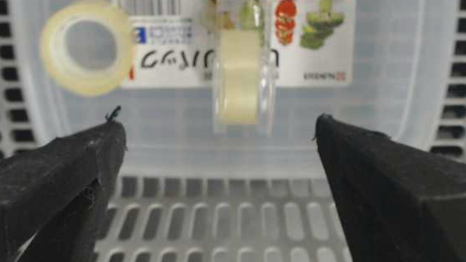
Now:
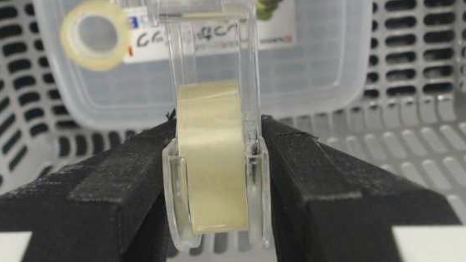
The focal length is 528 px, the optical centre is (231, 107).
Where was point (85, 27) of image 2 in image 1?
[75, 36]
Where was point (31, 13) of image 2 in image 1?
[2, 12]
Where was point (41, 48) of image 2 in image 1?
[9, 56]
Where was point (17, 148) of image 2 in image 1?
out of view
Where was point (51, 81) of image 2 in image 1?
[18, 99]
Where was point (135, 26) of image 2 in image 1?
[142, 41]
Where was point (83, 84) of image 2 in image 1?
[62, 111]
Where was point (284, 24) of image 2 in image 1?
[338, 56]
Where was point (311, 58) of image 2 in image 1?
[366, 104]
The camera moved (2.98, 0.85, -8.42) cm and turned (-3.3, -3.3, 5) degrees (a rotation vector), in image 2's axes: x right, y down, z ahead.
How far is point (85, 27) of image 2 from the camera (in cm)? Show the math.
Match in image 1: (75, 36)
Lens distortion: small
Without the rotation = (75, 36) rotated by (3.3, 3.3, -5) degrees = (99, 19)
Parallax in x = 99 - 85 = 14 px
Pixels from centre = 99 - 231 = -132 px
Depth = (focal length × move right - pixels from centre × move ahead) / parallax = (528 × 2.98 - (-132) × (-8.42)) / 14 = (1573.44 - 1111.44) / 14 = 462 / 14 = 33.0 cm
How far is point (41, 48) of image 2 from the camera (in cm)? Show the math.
Match in image 1: (9, 56)
Lens distortion: small
Without the rotation = (9, 56) rotated by (3.3, 3.3, -5) degrees = (38, 45)
Parallax in x = 38 - 41 = -3 px, too small to triangulate
Depth by eye ≈ 37.9 cm
